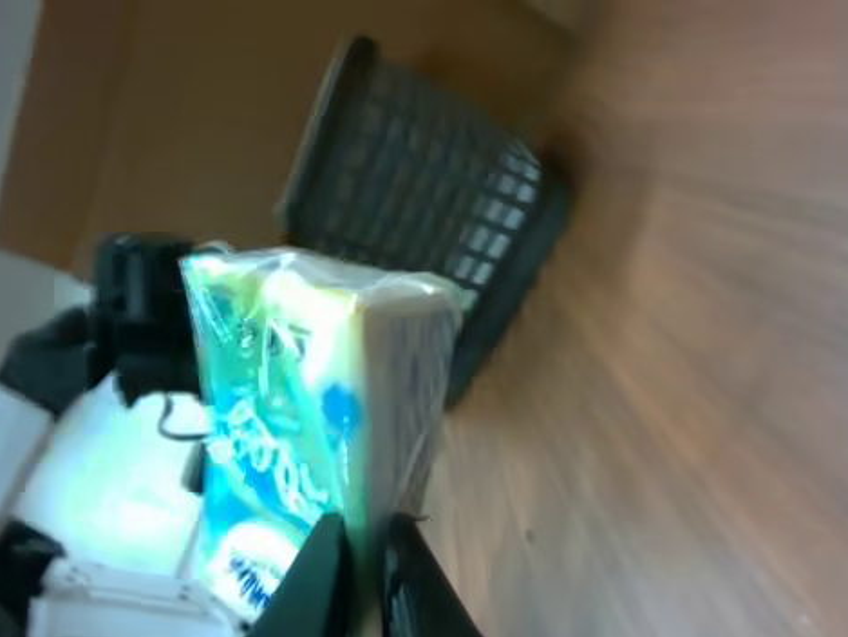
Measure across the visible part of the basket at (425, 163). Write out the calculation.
Actual size ≈ 28.9 cm
Edge pixels: (301, 147), (522, 297)
Size in pixels = √((522 − 301)² + (297 − 147)²) = 267 px
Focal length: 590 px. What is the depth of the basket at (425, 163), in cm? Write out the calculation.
Depth = focal length × actual size ÷ size in pixels = 590 × 28.9 ÷ 267 = 63.9 cm
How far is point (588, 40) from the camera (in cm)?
73.3
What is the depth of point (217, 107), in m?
0.903
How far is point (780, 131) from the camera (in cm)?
35.4
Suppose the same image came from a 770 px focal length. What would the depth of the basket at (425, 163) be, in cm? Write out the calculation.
Depth = focal length × actual size ÷ size in pixels = 770 × 28.9 ÷ 267 = 83.3 cm
